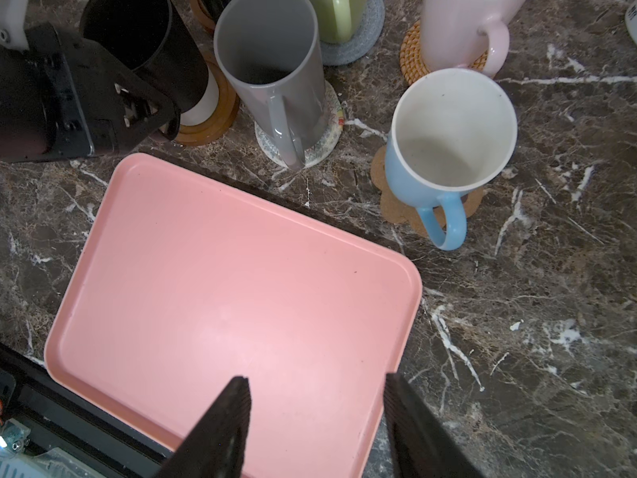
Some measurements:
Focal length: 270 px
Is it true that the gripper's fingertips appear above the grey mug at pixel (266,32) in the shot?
No.
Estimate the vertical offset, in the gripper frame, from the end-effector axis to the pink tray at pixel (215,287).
The up/down offset of the pink tray at pixel (215,287) from the tool axis, in the gripper's frame, is 9.8 cm down.
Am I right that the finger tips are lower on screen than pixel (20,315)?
Yes.
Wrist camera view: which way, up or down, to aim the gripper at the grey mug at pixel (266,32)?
Up, in the camera frame.
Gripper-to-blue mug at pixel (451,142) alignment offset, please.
Jog 12.3 cm to the right and 5.1 cm up.
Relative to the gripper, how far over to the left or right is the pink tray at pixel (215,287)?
Estimate: 11.8 cm to the left.
